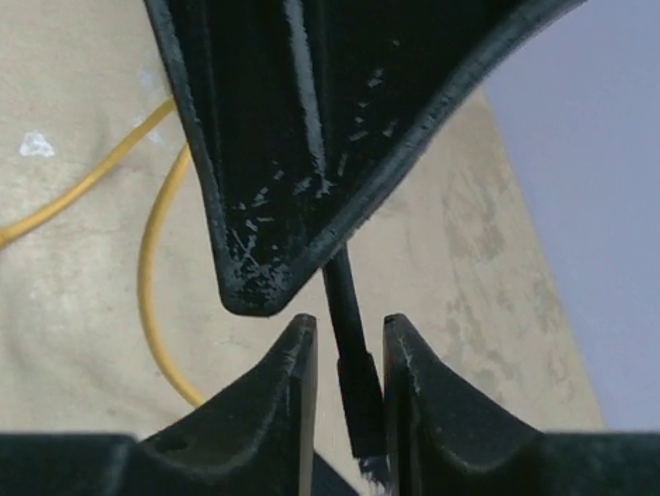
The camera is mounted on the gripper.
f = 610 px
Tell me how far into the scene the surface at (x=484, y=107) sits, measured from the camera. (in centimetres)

Looks like 70.5 cm.

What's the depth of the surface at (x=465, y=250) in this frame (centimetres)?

Its depth is about 57.8 cm.

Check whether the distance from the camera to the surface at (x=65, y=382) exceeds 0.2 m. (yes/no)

Yes

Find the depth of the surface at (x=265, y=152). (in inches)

It's about 4.4 in away.

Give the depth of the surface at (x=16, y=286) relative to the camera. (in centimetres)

Maybe 30.7 cm.

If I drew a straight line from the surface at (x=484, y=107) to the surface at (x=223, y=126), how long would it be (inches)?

~25.2 in

